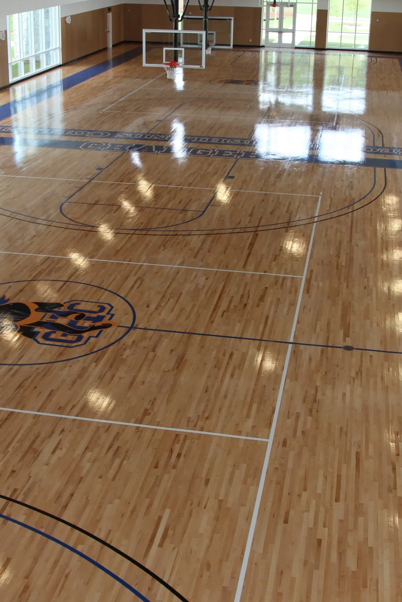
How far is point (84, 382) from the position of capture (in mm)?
10039

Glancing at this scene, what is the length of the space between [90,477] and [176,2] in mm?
11447

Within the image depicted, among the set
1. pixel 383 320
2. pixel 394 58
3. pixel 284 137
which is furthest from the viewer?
pixel 394 58

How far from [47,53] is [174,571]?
29.2 metres

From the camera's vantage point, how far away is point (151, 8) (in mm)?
42624

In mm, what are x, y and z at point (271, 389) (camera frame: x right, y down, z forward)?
(809, 1003, 9955)

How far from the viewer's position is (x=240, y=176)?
18.5 m

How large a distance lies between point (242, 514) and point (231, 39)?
2583 centimetres

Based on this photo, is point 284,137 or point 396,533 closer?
point 396,533

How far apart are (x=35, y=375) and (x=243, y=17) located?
113ft

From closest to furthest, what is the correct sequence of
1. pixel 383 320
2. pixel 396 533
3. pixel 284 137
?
pixel 396 533 < pixel 383 320 < pixel 284 137

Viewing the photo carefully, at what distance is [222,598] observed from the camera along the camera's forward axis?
22.4 ft

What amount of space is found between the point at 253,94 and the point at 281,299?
58.9 ft

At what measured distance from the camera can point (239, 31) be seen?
41.5 meters

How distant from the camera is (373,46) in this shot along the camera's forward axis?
40401 millimetres

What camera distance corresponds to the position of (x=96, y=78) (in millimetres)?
31778

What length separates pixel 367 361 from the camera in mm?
10617

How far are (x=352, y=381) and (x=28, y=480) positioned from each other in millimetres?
3976

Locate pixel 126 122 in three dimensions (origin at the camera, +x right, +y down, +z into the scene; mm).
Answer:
(-2066, -4968, 23876)

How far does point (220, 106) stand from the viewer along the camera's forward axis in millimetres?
26495

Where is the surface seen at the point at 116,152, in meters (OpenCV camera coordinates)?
(-2.03, -3.57, 20.57)

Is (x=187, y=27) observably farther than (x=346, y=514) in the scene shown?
Yes

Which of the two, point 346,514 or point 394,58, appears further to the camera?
point 394,58
